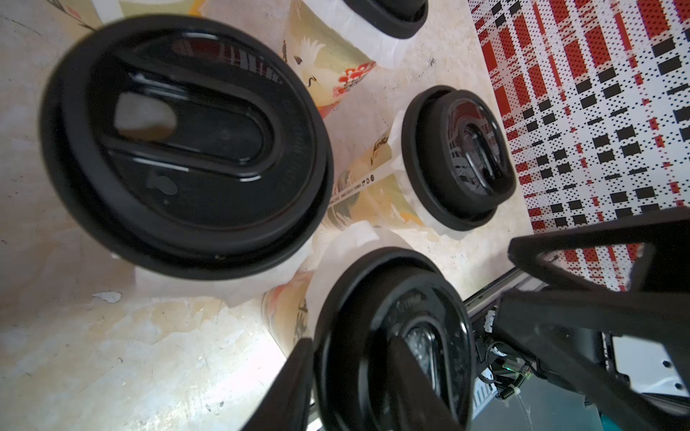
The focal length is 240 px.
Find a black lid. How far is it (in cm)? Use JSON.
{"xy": [458, 168], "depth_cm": 13.6}
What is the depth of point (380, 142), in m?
0.177
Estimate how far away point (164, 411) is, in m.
0.196
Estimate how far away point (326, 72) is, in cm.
18.4
